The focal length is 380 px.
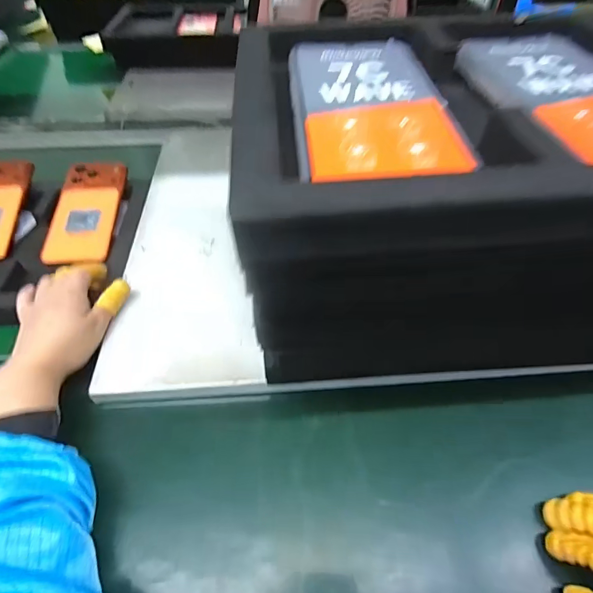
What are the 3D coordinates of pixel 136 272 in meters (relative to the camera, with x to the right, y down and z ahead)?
(-0.173, -0.026, 0.410)

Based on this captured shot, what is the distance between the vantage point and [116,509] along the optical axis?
282 mm

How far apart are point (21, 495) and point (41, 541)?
3.2cm

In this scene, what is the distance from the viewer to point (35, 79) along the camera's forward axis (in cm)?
100.6

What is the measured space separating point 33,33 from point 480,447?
1.298 meters

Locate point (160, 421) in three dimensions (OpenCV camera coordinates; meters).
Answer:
(-0.118, 0.108, 0.328)

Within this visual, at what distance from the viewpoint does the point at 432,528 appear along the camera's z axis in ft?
0.913

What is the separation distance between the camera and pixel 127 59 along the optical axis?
781mm

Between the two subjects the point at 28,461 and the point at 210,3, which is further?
the point at 210,3

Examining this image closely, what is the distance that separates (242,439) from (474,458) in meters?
0.192

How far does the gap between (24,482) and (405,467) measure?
0.262 meters

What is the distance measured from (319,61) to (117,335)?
11.23 inches

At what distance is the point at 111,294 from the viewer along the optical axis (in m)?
0.361

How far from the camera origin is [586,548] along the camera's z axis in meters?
0.242

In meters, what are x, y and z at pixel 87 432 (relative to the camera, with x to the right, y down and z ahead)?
(-0.169, 0.110, 0.306)

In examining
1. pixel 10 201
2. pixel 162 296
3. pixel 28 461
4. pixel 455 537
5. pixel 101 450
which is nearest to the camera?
pixel 28 461

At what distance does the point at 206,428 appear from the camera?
13.02 inches

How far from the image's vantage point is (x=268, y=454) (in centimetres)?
31.6

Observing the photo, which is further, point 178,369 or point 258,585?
point 178,369

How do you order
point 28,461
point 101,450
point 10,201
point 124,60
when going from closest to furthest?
1. point 28,461
2. point 101,450
3. point 10,201
4. point 124,60

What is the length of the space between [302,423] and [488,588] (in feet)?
0.552

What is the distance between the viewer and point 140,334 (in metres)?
0.359

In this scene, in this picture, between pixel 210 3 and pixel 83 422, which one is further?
pixel 210 3
